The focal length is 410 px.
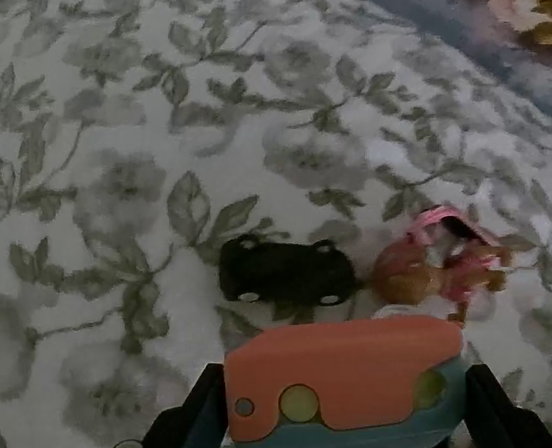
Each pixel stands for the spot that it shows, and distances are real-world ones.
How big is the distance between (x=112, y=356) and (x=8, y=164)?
0.160m

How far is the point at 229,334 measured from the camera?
0.215m

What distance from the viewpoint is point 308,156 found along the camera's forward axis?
281 millimetres

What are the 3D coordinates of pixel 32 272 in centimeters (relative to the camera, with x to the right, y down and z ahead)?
(-14.9, 2.5, 21.1)

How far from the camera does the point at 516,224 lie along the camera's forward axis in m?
0.287

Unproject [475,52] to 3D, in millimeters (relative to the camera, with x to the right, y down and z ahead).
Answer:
(215, -201, 387)

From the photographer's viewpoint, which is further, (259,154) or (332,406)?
(259,154)

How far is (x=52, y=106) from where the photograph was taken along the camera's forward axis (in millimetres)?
270

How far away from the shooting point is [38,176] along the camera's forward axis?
241 mm

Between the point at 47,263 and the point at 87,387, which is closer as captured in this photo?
the point at 87,387

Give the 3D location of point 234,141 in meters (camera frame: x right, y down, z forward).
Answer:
(-0.029, -0.056, 0.272)

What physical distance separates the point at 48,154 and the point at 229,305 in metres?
0.169

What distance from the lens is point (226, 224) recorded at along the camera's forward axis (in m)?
0.246

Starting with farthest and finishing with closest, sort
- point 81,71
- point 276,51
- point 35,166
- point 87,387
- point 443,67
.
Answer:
point 443,67
point 276,51
point 81,71
point 35,166
point 87,387

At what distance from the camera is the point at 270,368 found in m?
0.101

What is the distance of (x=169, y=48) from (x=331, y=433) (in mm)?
321

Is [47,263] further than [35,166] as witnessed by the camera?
No

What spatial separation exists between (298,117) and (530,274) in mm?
217

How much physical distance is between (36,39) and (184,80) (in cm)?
17.1

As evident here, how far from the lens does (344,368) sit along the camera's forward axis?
0.100 metres

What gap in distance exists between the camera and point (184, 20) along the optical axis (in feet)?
1.111

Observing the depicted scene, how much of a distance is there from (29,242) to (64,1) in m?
0.282

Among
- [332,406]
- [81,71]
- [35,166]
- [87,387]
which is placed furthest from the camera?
[81,71]
